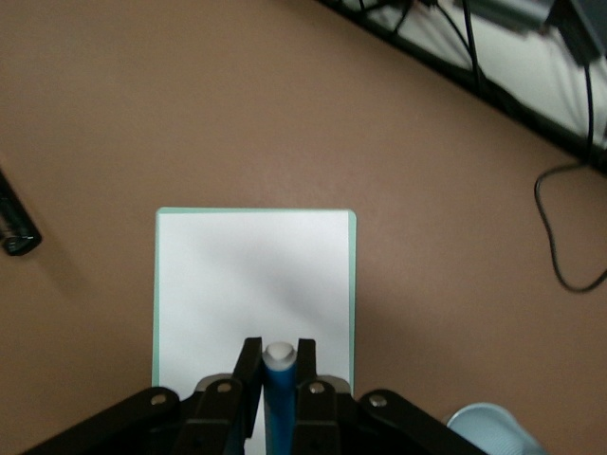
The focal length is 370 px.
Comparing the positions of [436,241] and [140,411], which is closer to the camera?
[140,411]

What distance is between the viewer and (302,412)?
10.5 centimetres

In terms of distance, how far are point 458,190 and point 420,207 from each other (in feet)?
0.146

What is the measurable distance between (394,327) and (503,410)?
141mm

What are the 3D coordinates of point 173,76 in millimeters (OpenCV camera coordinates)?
(-151, -174, 415)

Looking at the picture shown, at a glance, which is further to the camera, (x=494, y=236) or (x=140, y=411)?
(x=494, y=236)

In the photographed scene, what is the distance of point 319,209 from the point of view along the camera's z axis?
1.314ft

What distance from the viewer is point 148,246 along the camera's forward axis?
16.15 inches

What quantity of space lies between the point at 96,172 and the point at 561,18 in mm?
533

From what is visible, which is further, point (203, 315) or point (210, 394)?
point (203, 315)

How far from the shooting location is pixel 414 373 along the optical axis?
390 millimetres

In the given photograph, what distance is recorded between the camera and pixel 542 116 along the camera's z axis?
401 mm

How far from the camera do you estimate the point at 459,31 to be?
1.302ft

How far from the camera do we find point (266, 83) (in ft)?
1.342

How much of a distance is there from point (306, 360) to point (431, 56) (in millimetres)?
387

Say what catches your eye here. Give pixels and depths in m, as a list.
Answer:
- blue marker [280, 399]: 0.148 m

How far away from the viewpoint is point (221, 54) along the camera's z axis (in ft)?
1.354

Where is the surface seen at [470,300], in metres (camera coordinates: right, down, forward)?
(0.176, 0.076, 0.389)
